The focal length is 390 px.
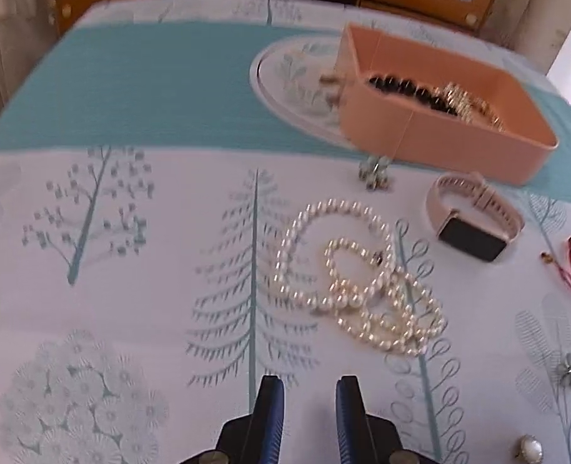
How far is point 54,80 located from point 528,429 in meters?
0.452

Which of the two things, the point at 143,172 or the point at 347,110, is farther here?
the point at 347,110

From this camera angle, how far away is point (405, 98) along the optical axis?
1.041ft

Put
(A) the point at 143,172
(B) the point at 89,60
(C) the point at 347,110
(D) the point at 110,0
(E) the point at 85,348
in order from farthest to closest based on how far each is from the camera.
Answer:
(D) the point at 110,0 → (B) the point at 89,60 → (C) the point at 347,110 → (A) the point at 143,172 → (E) the point at 85,348

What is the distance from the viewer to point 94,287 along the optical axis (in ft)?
0.593

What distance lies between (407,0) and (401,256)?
0.885 meters

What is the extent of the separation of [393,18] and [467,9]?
1.798 ft

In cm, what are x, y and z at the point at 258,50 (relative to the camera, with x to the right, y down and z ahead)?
(-2.8, -17.7, 34.4)

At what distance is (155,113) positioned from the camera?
269 millimetres

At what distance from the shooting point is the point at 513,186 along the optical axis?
27.0 cm

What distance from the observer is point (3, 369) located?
14.7cm

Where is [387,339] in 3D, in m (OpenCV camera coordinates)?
(0.050, 0.052, 0.180)

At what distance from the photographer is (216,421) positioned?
0.149m

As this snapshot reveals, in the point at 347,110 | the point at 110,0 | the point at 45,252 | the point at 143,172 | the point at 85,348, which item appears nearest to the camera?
the point at 85,348

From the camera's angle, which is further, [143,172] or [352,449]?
[143,172]

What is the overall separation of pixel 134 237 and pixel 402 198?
0.539ft

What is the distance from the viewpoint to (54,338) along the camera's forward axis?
161 mm

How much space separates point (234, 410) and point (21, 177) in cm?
21.3

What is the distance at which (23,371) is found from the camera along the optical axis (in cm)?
14.9

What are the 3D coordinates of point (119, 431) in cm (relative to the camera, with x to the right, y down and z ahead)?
(-7.4, 8.4, 14.1)

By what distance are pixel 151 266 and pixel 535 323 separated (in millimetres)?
225

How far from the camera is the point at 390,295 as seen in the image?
0.195m

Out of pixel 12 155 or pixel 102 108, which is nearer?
pixel 12 155
